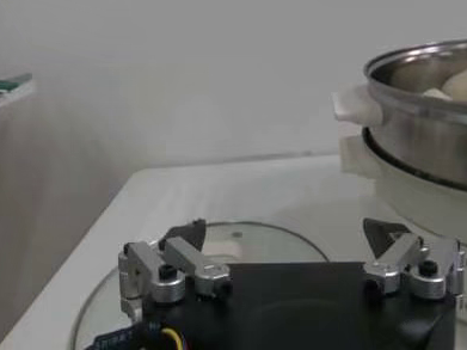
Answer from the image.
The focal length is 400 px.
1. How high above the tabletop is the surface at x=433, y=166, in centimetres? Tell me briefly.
It's 16.2 centimetres up.
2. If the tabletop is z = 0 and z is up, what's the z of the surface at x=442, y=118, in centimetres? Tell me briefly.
Its height is 20.5 centimetres.
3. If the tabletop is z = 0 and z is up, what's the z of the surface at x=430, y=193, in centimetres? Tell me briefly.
Its height is 13.8 centimetres.
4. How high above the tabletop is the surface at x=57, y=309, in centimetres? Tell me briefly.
It's 0.0 centimetres up.
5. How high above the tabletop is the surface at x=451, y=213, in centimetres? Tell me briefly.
It's 12.3 centimetres up.
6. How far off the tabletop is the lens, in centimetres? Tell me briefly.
It's 32.3 centimetres up.
